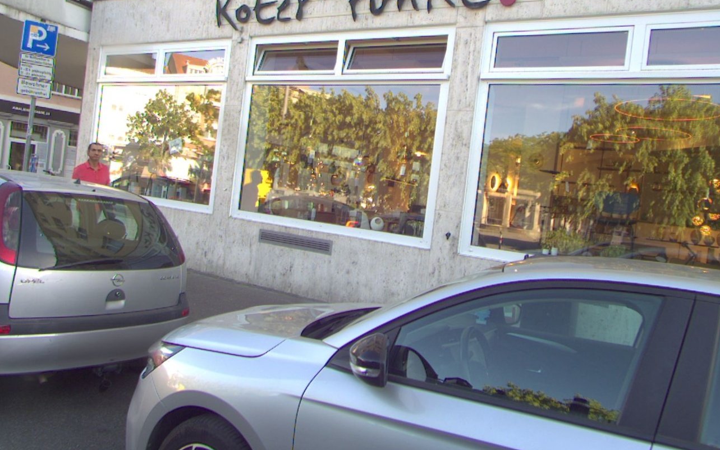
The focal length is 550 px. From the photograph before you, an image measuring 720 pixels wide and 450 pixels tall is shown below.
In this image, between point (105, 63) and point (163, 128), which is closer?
point (105, 63)

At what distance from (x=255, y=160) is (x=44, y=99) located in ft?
9.70

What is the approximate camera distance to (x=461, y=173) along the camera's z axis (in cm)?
642

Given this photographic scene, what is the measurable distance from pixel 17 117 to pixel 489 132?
2468 centimetres

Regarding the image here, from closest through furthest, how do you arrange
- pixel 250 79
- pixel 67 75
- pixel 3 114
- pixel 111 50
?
pixel 250 79
pixel 111 50
pixel 67 75
pixel 3 114

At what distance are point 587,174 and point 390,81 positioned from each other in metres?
13.7

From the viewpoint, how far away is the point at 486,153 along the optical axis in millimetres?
6619

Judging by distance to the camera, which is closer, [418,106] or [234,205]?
[234,205]

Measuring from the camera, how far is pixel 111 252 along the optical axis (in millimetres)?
3653

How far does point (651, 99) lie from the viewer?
6305 millimetres

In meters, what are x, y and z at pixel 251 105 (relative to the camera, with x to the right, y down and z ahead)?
(-1.61, -1.71, 8.17)

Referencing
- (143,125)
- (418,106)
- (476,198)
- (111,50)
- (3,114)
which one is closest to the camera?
(476,198)

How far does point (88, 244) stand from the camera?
3.62 metres

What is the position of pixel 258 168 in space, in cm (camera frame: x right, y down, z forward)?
(-158, -85, 858)

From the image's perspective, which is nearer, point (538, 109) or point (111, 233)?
point (111, 233)

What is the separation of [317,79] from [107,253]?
14.9 ft

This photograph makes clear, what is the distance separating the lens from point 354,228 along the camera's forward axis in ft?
24.9

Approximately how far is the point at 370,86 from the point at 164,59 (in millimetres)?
4101

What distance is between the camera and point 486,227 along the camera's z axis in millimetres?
6421

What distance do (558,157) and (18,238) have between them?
10215 mm

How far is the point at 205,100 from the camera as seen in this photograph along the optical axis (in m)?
15.5

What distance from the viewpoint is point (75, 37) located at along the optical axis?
10.0 metres

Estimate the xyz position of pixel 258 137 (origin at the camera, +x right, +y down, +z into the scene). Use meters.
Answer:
(-1.57, -1.30, 8.49)
